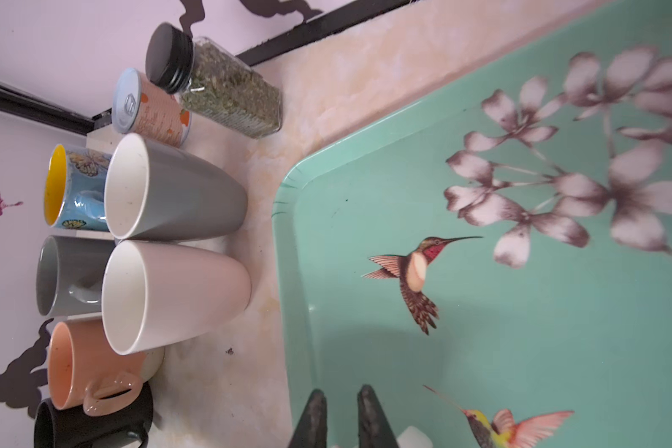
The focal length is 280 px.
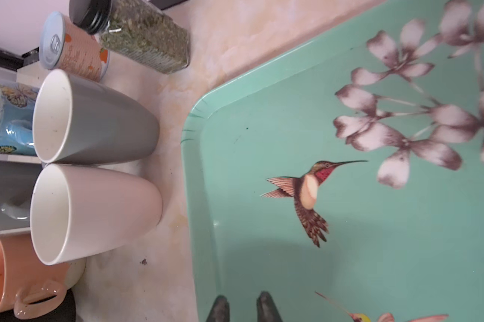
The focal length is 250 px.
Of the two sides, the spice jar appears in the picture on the left.
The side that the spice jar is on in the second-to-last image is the left.
